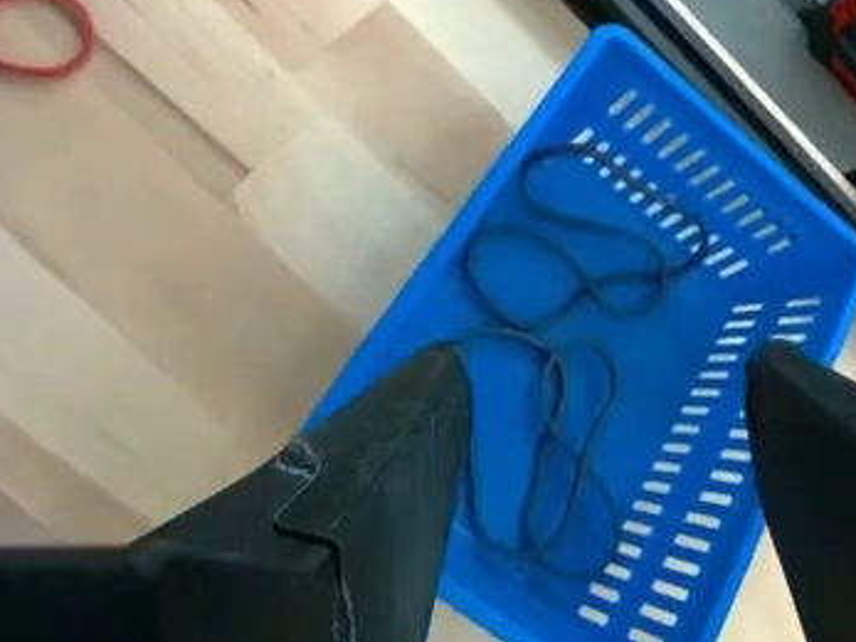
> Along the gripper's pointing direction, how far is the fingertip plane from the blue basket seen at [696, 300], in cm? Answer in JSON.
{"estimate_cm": 16.2}
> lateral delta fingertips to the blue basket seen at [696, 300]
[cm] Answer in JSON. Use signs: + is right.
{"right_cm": 4.3}
